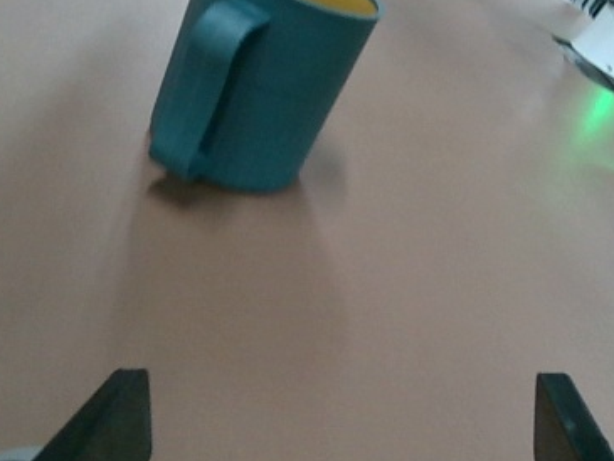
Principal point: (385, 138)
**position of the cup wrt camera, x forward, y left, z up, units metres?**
[0.249, 0.043, 0.041]

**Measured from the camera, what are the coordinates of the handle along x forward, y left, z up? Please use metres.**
[0.237, 0.055, 0.043]

